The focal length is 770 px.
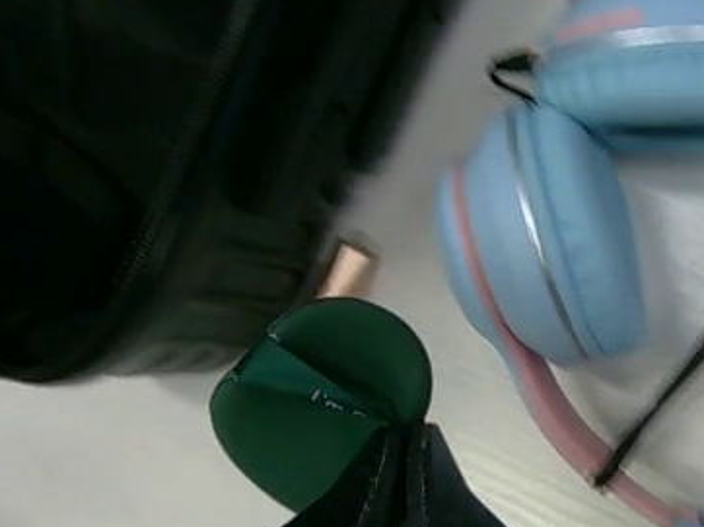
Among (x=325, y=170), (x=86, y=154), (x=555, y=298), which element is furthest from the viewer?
(x=86, y=154)

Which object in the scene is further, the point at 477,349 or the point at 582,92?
the point at 477,349

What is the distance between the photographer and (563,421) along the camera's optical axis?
0.240 metres

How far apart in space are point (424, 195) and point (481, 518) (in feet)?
0.770

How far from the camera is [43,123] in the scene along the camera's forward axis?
43.5 cm

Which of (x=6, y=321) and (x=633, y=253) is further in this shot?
(x=6, y=321)

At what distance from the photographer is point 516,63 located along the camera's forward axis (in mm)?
270

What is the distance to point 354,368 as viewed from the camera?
0.146 metres

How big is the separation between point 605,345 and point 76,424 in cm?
30.3

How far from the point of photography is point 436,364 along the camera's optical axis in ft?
1.014

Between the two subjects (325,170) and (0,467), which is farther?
(0,467)

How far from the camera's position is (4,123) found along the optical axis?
446mm

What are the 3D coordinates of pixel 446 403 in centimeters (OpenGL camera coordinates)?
(3.8, -5.6, -30.5)

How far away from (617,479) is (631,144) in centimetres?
10.8

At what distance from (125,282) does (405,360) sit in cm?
13.6

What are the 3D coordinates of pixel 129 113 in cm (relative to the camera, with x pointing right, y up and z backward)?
(-10.9, 7.3, -40.1)

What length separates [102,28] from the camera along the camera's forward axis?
1.350 ft

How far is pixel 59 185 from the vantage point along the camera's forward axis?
1.362 feet

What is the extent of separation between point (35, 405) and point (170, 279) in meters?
0.230

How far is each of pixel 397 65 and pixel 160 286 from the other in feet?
0.401

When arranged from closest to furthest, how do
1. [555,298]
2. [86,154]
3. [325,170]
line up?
[555,298]
[325,170]
[86,154]

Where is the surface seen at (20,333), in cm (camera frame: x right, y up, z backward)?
(-12.4, -2.7, -30.1)

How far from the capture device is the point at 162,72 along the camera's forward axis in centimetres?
38.5
